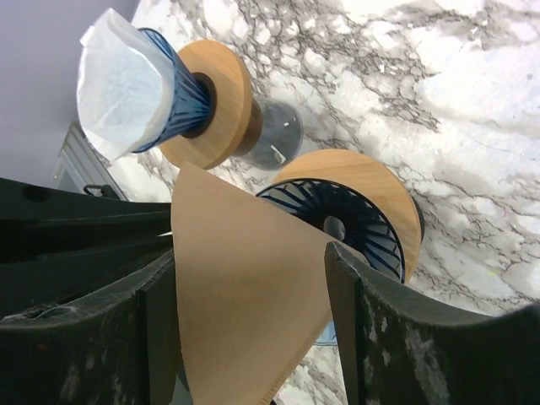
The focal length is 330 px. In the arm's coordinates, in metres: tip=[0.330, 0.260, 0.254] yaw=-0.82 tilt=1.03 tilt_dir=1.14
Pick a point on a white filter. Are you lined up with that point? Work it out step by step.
White filter: at (126, 76)
Where the gripper would land if lowered straight down: (259, 248)
Gap right in the image ≈ -0.134 m
Gap up in the image ≈ 0.123 m
Image right, in the arm's axes = (cos(yaw), sin(yaw)) = (cos(-0.82), sin(-0.82)) = (0.682, -0.731)
Image up, in the arm's axes = (-sin(yaw), cos(yaw)) = (0.731, 0.682)
Move = gap right * image right + gap up * image up = -0.134 * (0.682, -0.731) + 0.123 * (0.731, 0.682) = (-0.001, 0.182) m
New position = tip + move = (0.330, 0.260) + (-0.001, 0.182) = (0.329, 0.442) m
Distance to move = sqrt((-0.001)^2 + 0.182^2) = 0.182 m
Lined up (within 0.02 m)? 0.182 >= 0.02, so no
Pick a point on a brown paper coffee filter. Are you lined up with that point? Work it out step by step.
Brown paper coffee filter: at (231, 359)
Where the gripper would land if lowered straight down: (259, 248)
Gap right in the image ≈ 0.004 m
Gap up in the image ≈ -0.039 m
Image right, in the arm's axes = (cos(yaw), sin(yaw)) = (cos(-0.82), sin(-0.82)) = (0.682, -0.731)
Image up, in the arm's axes = (-sin(yaw), cos(yaw)) = (0.731, 0.682)
Move = gap right * image right + gap up * image up = 0.004 * (0.682, -0.731) + (-0.039) * (0.731, 0.682) = (-0.026, -0.030) m
New position = tip + move = (0.330, 0.260) + (-0.026, -0.030) = (0.304, 0.230) m
Distance to move = sqrt((-0.026)^2 + (-0.030)^2) = 0.040 m
Lined up (within 0.02 m)? 0.040 >= 0.02, so no
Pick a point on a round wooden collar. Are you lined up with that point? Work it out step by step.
Round wooden collar: at (348, 168)
Where the gripper would land if lowered straight down: (259, 248)
Gap right in the image ≈ 0.008 m
Gap up in the image ≈ 0.047 m
Image right, in the arm's axes = (cos(yaw), sin(yaw)) = (cos(-0.82), sin(-0.82)) = (0.682, -0.731)
Image up, in the arm's axes = (-sin(yaw), cos(yaw)) = (0.731, 0.682)
Move = gap right * image right + gap up * image up = 0.008 * (0.682, -0.731) + 0.047 * (0.731, 0.682) = (0.040, 0.026) m
New position = tip + move = (0.330, 0.260) + (0.040, 0.026) = (0.370, 0.286) m
Distance to move = sqrt(0.040^2 + 0.026^2) = 0.048 m
Lined up (within 0.02 m)? 0.048 >= 0.02, so no
